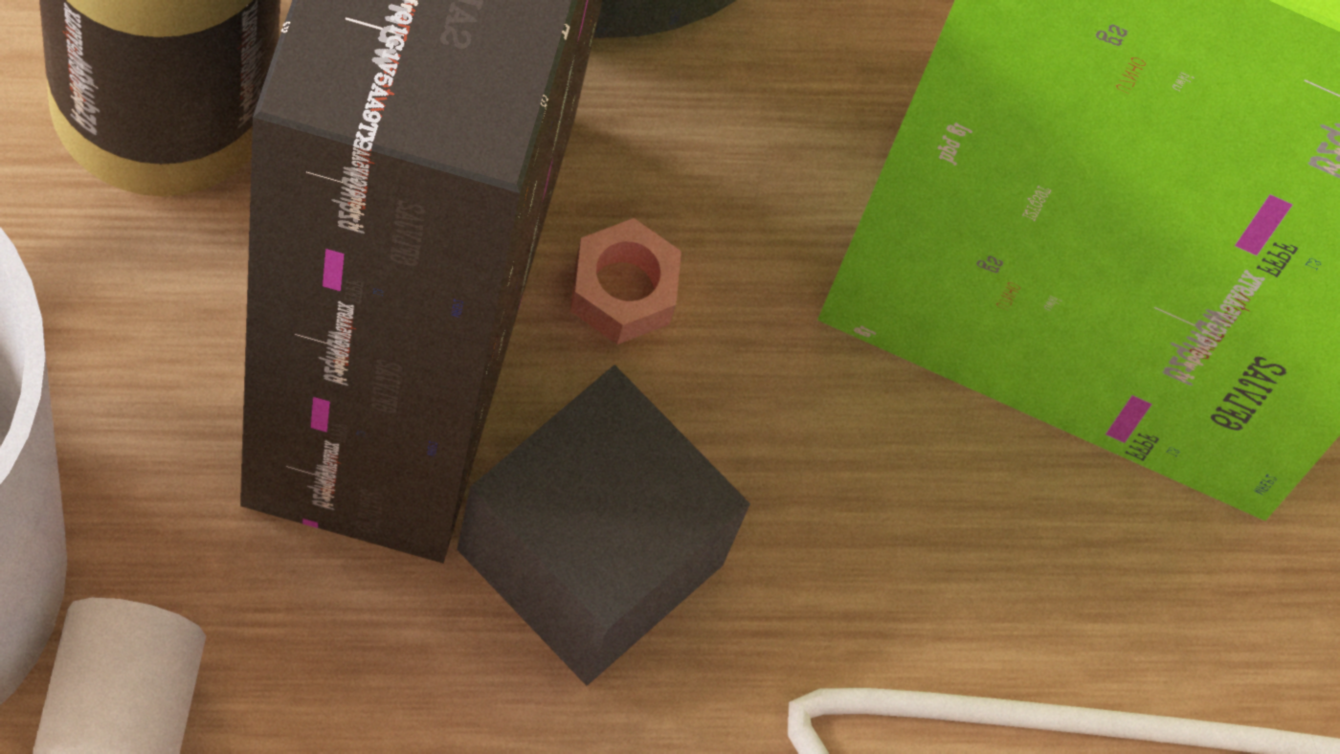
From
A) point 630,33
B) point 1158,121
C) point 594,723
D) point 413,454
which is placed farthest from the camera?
point 630,33

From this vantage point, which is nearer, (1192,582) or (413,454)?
(413,454)

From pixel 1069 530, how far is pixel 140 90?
193mm

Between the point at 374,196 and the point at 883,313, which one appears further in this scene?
the point at 883,313

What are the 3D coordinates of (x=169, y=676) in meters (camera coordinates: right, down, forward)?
(-0.087, 0.052, 0.618)

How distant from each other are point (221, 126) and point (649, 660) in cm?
12.7

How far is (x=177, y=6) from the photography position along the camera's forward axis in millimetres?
602

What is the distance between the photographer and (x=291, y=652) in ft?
2.12

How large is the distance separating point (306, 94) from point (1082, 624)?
0.748ft

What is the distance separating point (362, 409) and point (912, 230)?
0.354ft

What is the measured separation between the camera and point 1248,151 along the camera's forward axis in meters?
0.56

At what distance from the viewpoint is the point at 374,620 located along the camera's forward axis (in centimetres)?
65.0

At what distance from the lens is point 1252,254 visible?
0.59m

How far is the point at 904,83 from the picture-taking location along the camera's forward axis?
703 mm

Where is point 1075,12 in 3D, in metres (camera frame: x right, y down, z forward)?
(0.063, -0.056, 0.546)

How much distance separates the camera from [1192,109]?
55.7 centimetres

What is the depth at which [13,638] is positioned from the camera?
0.61 meters

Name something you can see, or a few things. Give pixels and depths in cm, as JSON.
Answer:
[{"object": "box", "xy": [395, 249], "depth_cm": 52.8}, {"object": "cube", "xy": [600, 523], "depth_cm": 62.4}]
